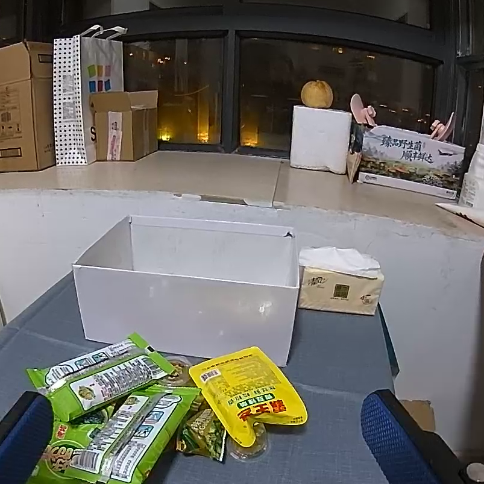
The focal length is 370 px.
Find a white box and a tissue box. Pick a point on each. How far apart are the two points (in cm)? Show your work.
White box: pixel (202, 288), depth ≈ 43.2 cm
Tissue box: pixel (326, 291), depth ≈ 56.8 cm
Offset in the image plane ≈ 19.6 cm
Depth offset = 56.8 - 43.2 = 13.6 cm
Distance = sqrt(offset in the image plane^2 + depth offset^2) = sqrt(19.6^2 + 13.6^2) = 23.9 cm
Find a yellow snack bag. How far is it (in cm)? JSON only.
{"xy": [242, 386], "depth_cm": 36.3}
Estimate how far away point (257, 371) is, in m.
0.384
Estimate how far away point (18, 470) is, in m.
0.080
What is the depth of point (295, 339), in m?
0.523
